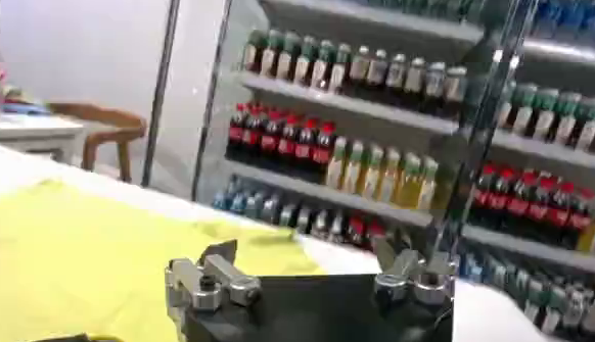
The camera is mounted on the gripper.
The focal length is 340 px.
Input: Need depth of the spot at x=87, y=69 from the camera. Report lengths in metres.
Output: The z-distance from the camera to the spot at x=87, y=69 is 2.13 m.
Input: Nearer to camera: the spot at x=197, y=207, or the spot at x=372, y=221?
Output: In the depth comparison of the spot at x=197, y=207 and the spot at x=372, y=221, the closer one is the spot at x=197, y=207.
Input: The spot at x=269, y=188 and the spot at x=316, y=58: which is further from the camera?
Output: Given the spot at x=269, y=188 and the spot at x=316, y=58, the farther one from the lens is the spot at x=269, y=188.
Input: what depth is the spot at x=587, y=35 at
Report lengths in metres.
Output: Along the camera's viewing axis, the spot at x=587, y=35 is 1.16 m out.
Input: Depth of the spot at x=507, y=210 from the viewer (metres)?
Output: The estimated depth of the spot at x=507, y=210 from the camera is 1.26 m.
